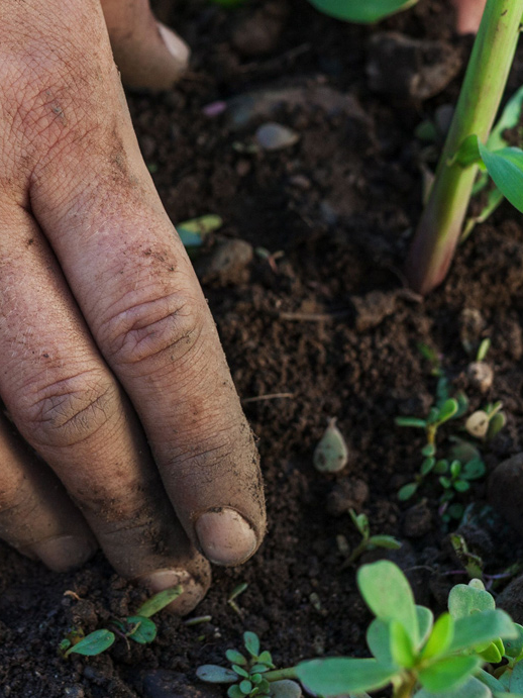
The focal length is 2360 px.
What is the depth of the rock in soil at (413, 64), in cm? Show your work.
Endpoints: (365, 66), (462, 66)
Actual size: about 2.1 cm
Size in pixels = 462 - 365 = 97 px
Distance = focal length * actual size / size in pixels = 2360 * 2.1 / 97 = 51.1 cm
